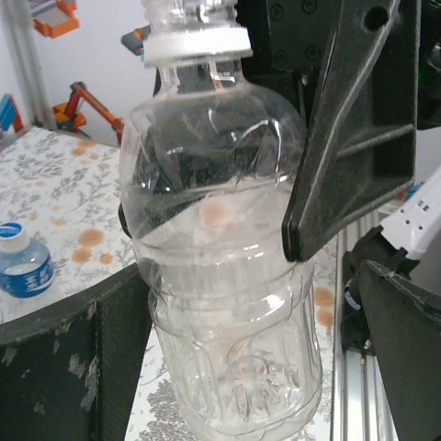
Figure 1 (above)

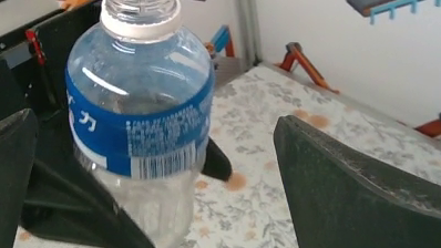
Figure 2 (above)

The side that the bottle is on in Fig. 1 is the left.
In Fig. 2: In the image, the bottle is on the left.
